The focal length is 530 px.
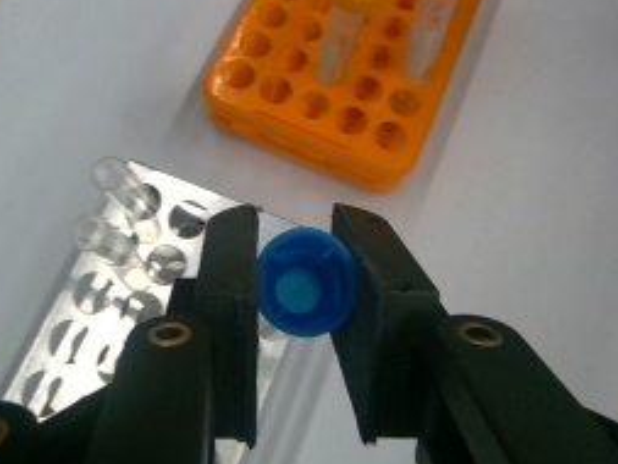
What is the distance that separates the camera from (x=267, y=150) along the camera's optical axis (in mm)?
333

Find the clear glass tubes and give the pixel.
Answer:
(128,199)

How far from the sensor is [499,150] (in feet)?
1.147

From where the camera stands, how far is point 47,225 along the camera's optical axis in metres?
0.304

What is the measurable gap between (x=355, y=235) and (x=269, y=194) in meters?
0.233

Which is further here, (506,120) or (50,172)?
(506,120)

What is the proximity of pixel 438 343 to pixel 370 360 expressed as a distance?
0.012m

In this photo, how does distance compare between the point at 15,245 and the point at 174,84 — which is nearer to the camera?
the point at 15,245

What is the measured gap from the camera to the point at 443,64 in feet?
1.007

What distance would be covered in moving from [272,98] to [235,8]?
10.4 centimetres

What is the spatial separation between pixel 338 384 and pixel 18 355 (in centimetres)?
17.9

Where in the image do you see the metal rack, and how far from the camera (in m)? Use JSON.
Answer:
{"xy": [128, 289], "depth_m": 0.226}

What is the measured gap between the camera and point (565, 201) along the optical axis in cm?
34.3

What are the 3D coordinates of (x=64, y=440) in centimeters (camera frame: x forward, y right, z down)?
(6.3, -3.0, 2.6)

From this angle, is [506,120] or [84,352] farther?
[506,120]

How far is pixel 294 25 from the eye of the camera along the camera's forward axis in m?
0.307

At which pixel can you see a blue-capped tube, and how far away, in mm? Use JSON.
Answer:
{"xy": [306, 286], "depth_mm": 88}

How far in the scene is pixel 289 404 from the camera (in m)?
0.290

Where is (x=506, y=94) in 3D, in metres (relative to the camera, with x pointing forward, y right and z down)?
(0.362, 0.128, -0.091)

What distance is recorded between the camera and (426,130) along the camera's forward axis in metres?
0.294
